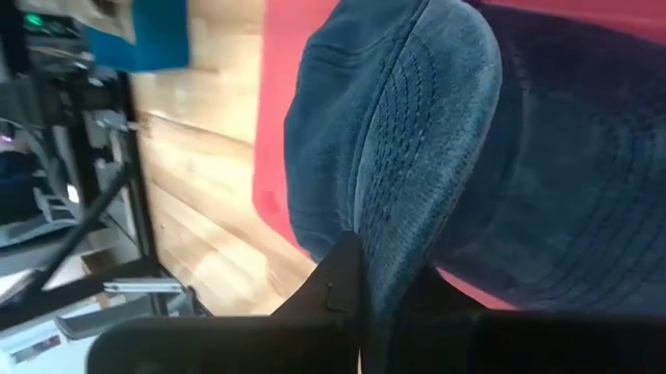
From the look of it, point (x=551, y=166) is 0.136 meters from the camera.
Measured from the camera, point (x=138, y=56) is 0.390 meters away.
Along the camera's viewing axis, the red tray at (x=274, y=124) is 0.350 meters out.
Depth comparison of point (x=163, y=105) and point (x=16, y=177): the farther is point (x=16, y=177).
Going straight from point (x=608, y=220) to the red tray at (x=274, y=124) covers 0.288 meters.
In camera coordinates, point (x=608, y=220) has a depth of 0.129 meters.
Between point (x=203, y=129) and point (x=395, y=308), the one that lies farther from the camera is point (x=203, y=129).
Point (x=203, y=129) and point (x=163, y=105) are 0.128 meters apart.
